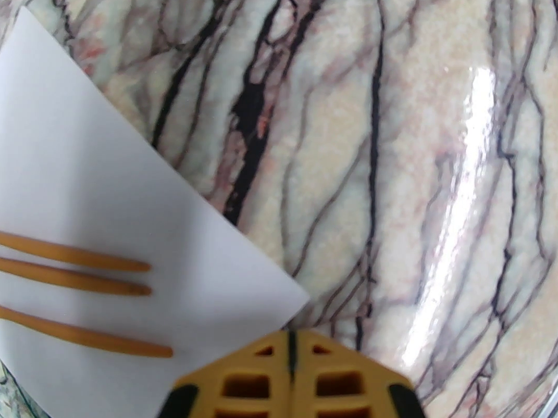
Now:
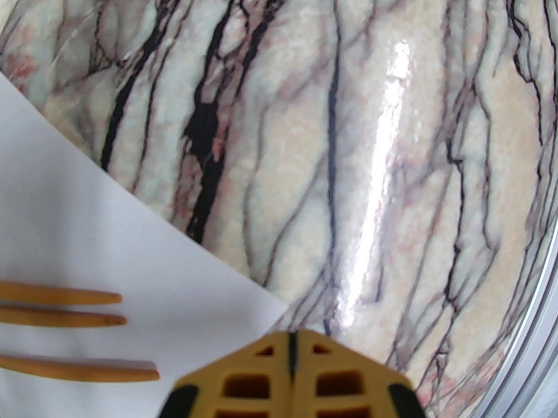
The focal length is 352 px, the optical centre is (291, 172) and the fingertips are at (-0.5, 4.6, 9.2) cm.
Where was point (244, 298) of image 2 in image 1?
[269, 284]
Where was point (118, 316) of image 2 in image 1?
[144, 286]
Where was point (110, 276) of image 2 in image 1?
[144, 246]
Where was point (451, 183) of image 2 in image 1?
[502, 179]
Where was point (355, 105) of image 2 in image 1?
[399, 91]
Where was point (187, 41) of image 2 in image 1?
[240, 28]
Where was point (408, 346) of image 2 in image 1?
[447, 362]
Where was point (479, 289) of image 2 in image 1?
[530, 305]
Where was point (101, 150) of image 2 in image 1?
[155, 122]
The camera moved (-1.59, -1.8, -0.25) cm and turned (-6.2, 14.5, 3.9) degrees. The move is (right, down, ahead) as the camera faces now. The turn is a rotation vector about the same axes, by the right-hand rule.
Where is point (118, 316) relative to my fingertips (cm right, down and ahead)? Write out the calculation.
Match in image 1: (144, 286)
Lens distortion: too large to triangulate
Estimated depth ~ 11.0 cm
Right of the camera ~ -6.5 cm
Down from the camera ~ 5.4 cm
Offset = (right, down, depth) - fingertips = (-6.5, 5.4, 11.0) - (-0.5, 4.6, 9.2) = (-6.0, 0.8, 1.8) cm
Between the fingers? no
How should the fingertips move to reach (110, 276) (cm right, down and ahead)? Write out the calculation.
Match in image 1: (144, 246)
Lens distortion: too large to triangulate
Estimated depth ~ 10.8 cm
Right of the camera ~ -6.5 cm
Down from the camera ~ 3.7 cm
Offset = (right, down, depth) - fingertips = (-6.5, 3.7, 10.8) - (-0.5, 4.6, 9.2) = (-6.0, -0.9, 1.6) cm
Between the fingers? no
